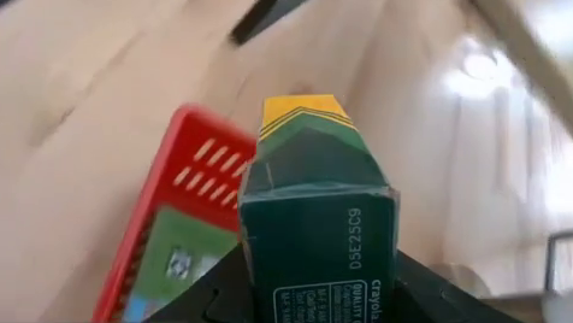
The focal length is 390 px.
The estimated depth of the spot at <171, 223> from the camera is 187 millimetres.
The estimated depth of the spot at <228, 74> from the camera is 270 millimetres.
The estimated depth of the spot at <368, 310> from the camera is 71 millimetres.
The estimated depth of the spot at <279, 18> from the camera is 325 millimetres.
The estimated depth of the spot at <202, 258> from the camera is 190 millimetres.
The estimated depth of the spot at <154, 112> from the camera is 225 millimetres.
